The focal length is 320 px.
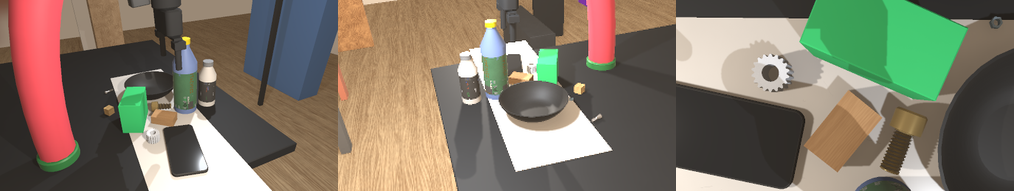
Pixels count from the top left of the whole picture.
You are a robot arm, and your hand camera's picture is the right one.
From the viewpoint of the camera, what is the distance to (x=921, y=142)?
0.994 feet

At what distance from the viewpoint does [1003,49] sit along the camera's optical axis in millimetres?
300

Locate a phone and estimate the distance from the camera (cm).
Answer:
(713, 133), 30.0 cm

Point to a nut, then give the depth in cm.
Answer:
[998,20], 29.8 cm

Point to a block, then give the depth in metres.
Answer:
(842,131), 0.282 metres

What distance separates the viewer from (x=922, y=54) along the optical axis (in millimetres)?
218

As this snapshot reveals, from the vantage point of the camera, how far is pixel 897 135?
284mm

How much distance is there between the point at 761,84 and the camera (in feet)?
0.930

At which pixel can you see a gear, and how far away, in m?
(764, 70), 0.292 m

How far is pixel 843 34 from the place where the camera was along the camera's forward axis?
21.9cm

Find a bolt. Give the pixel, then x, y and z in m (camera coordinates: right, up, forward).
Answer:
(901, 138), at (0.051, -0.039, 0.280)

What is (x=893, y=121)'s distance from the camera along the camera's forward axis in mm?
282

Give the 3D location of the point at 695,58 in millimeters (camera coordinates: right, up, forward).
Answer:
(-139, 33, 308)

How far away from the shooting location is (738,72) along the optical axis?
30.7 centimetres
